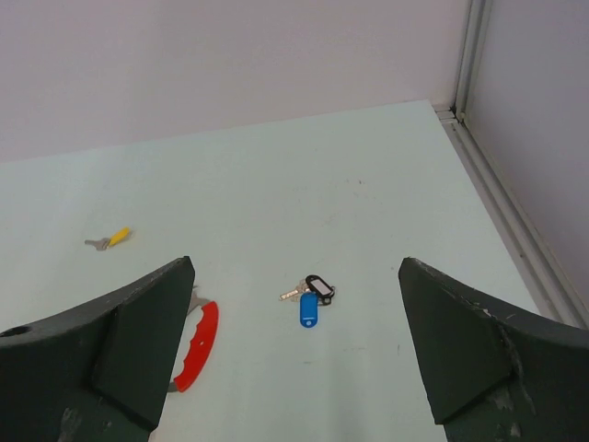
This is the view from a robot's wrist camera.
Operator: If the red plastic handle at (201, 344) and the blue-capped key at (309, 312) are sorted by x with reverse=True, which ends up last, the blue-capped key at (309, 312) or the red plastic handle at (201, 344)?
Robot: the red plastic handle
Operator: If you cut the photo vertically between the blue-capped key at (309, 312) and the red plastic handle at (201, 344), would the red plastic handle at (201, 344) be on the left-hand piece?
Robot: yes
